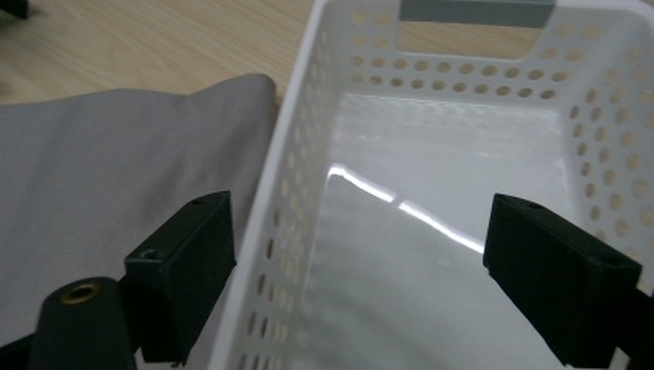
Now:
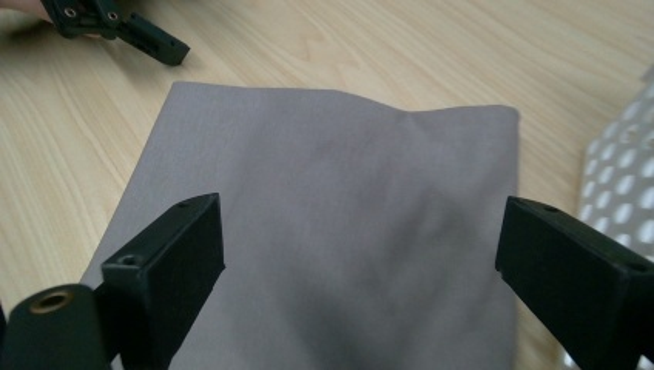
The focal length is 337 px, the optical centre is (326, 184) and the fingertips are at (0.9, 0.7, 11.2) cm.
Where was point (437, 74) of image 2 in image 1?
[225, 62]
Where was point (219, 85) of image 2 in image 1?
[19, 104]
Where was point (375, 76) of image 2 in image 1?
[173, 73]
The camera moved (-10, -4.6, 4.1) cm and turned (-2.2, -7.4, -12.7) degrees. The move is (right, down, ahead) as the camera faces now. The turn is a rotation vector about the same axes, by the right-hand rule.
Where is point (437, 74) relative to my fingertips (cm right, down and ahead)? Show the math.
Match in image 1: (225, 62)
Lens distortion: small
With the camera's turn undone = (225, 62) rotated by (2.2, 7.4, 12.7) degrees = (299, 36)
Parallax in x = 299 - 437 = -138 px
Pixels from centre = 299 - 326 = -27 px
Depth = (focal length * move right - pixels from centre * move ahead) / parallax = (337 * (-10) - (-27) * 4.1) / (-138) = (-3370 - (-110.7)) / (-138) = -3259.3 / (-138) = 23.6 cm
Right of the camera = (x - centre x) * depth / focal length = (437 - 326) * 23.6 / 337 = 7.8 cm
Down from the camera = (y - centre y) * depth / focal length = (74 - 184) * 23.6 / 337 = -7.7 cm
Offset = (right, down, depth) - fingertips = (7.8, -7.7, 23.6) - (0.9, 0.7, 11.2) = (6.9, -8.4, 12.4) cm
Would closing now pinch that exact spot? no
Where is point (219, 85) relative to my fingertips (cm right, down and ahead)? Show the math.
Match in image 1: (19, 104)
Lens distortion: small
With the camera's turn undone = (19, 104) rotated by (2.2, 7.4, 12.7) degrees = (110, 43)
Parallax in x = 110 - 219 = -109 px
Pixels from centre = 110 - 326 = -216 px
Depth = (focal length * move right - pixels from centre * move ahead) / parallax = (337 * (-10) - (-216) * 4.1) / (-109) = (-3370 - (-885.6)) / (-109) = -2484.4 / (-109) = 22.8 cm
Right of the camera = (x - centre x) * depth / focal length = (219 - 326) * 22.8 / 337 = -7.2 cm
Down from the camera = (y - centre y) * depth / focal length = (85 - 184) * 22.8 / 337 = -6.7 cm
Offset = (right, down, depth) - fingertips = (-7.2, -6.7, 22.8) - (0.9, 0.7, 11.2) = (-8.1, -7.4, 11.6) cm
Would closing now pinch that exact spot? no
